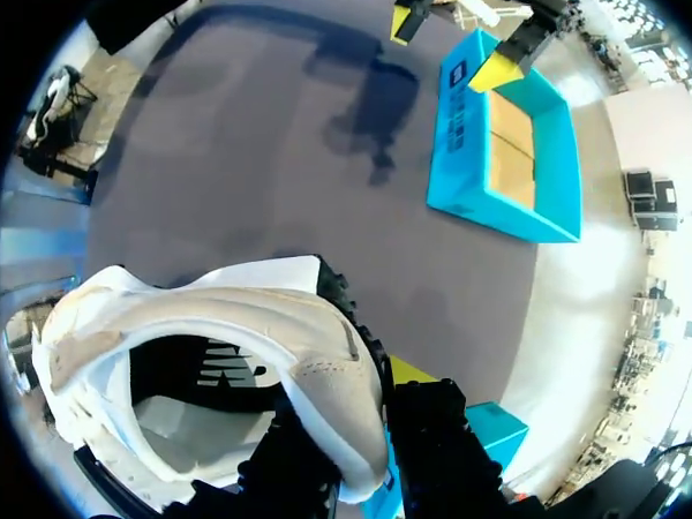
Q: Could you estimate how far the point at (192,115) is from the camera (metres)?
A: 0.298 m
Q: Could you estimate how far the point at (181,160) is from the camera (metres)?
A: 0.302 m
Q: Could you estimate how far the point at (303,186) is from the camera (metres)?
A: 0.344 m
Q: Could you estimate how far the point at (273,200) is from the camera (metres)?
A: 0.337 m
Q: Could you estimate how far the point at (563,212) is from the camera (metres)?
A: 0.344 m
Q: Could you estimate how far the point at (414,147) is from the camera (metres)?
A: 0.375 m
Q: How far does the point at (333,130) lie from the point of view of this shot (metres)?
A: 0.348 m
